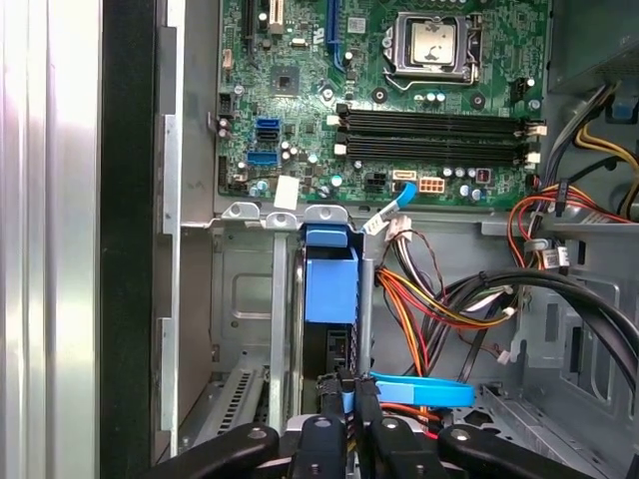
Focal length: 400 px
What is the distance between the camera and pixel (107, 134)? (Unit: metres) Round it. Roughly 0.14 m from the viewpoint.
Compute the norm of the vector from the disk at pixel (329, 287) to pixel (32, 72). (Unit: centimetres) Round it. Just about 31 cm.
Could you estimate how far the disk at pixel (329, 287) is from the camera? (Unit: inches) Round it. 6 in.
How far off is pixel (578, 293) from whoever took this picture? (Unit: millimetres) Around 223 mm.
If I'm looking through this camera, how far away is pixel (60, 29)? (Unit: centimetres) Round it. 31 cm from the camera.
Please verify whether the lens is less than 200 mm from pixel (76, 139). nope
